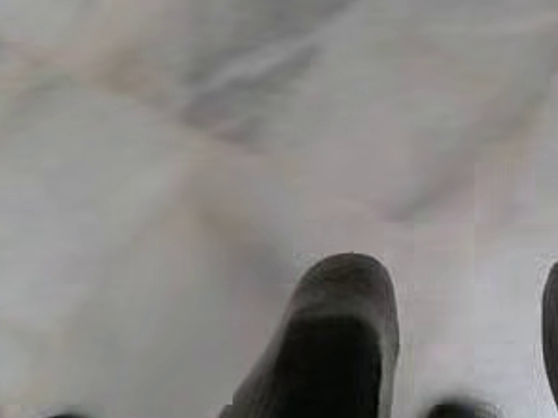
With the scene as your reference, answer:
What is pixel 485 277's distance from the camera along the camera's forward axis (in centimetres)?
62.2

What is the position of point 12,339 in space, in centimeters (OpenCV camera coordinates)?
(-23.4, 11.6, 68.6)

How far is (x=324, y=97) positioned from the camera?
2.226ft

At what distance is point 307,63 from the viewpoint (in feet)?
2.26

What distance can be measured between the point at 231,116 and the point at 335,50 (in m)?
0.11

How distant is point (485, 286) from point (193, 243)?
0.833 ft

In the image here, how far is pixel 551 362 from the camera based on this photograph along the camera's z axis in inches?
3.63

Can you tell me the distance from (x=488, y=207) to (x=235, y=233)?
0.22 m

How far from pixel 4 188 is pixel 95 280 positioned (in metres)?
0.14

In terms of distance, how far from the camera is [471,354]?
61.0cm

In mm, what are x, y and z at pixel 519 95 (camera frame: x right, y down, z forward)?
(210, -99, 651)

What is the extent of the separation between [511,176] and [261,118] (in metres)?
0.23

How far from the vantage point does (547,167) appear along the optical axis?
2.076 ft

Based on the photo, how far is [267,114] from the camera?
2.248ft

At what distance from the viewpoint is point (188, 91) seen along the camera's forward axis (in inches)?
27.96

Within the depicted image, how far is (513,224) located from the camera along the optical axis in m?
0.63

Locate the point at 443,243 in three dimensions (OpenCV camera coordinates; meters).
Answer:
(0.140, 0.029, 0.634)
